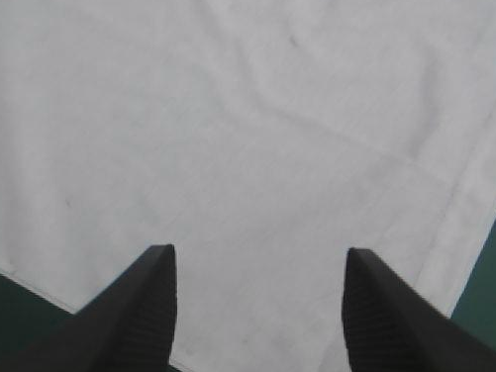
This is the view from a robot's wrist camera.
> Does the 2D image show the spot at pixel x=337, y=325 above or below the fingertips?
below
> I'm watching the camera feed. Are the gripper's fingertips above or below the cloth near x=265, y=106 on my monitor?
below
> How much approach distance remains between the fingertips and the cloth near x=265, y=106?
17.6 centimeters
